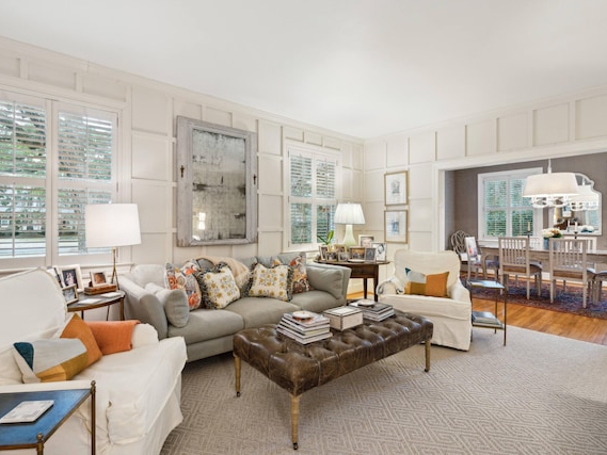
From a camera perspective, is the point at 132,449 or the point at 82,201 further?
the point at 82,201

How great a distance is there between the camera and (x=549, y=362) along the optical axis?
9.75 ft

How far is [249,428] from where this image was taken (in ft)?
6.43

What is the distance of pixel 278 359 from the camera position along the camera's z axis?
1913 millimetres

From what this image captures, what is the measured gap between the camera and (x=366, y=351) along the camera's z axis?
215 cm

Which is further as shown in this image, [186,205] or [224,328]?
[186,205]

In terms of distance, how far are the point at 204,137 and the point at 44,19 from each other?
5.40 feet

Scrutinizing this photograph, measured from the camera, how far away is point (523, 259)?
212 inches

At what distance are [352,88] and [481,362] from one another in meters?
2.94

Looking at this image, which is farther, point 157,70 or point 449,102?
point 449,102

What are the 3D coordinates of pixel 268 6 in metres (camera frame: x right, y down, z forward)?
(-0.24, -1.49, 2.23)

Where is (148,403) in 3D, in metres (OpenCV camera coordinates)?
(-0.70, 0.80, 1.48)

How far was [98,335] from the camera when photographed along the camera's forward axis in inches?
73.8

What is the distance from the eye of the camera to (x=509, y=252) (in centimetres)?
556

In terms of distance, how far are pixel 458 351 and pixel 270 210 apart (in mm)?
2663

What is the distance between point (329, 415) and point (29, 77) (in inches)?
139

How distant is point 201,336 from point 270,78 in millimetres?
2505

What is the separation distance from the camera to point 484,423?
80.9 inches

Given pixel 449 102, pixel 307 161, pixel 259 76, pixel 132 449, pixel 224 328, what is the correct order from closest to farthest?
pixel 132 449 → pixel 224 328 → pixel 259 76 → pixel 449 102 → pixel 307 161

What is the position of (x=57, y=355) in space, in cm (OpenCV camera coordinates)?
(-116, 60, 151)

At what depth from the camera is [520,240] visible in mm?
5479

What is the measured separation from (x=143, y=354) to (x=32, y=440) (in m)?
0.86

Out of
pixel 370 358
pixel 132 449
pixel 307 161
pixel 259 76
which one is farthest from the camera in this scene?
pixel 307 161
